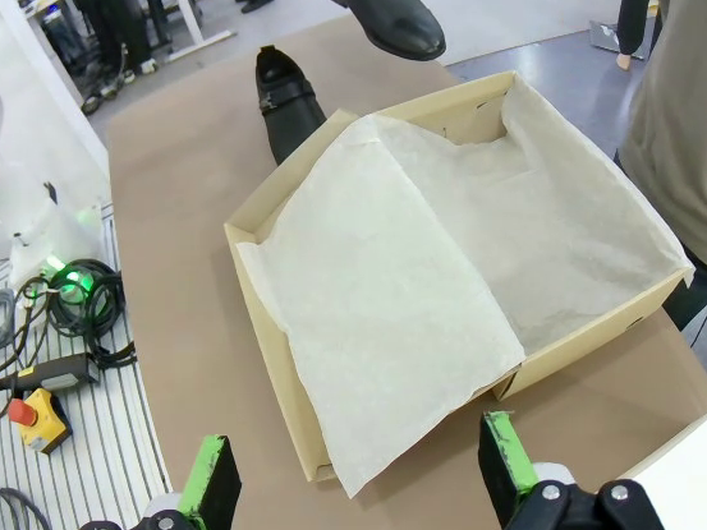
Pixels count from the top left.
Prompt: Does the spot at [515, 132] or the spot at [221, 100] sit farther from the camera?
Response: The spot at [221, 100].

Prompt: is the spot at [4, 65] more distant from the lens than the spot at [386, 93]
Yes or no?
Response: Yes.

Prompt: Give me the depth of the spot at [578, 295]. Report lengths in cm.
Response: 45.9 cm.

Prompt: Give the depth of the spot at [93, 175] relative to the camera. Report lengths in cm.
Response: 223.2 cm.

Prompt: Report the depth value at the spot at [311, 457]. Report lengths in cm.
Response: 44.4 cm.

